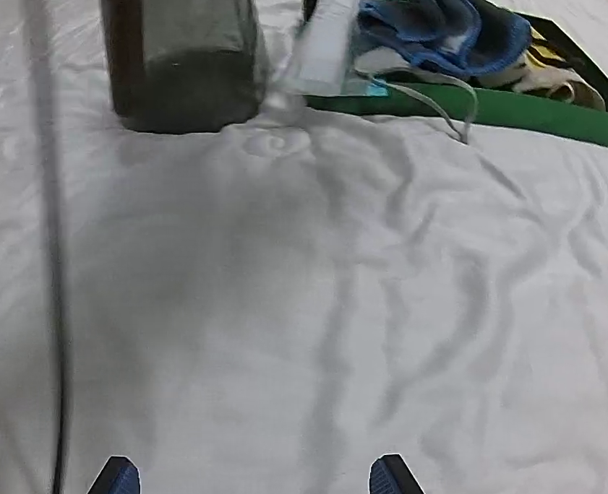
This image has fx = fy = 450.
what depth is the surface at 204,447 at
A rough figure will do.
approximately 16 cm

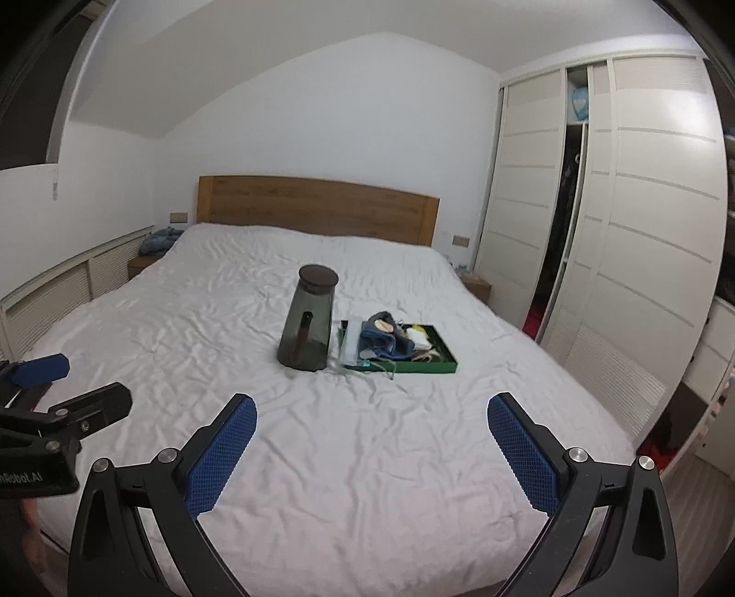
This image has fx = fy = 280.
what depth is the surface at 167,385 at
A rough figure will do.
approximately 47 cm

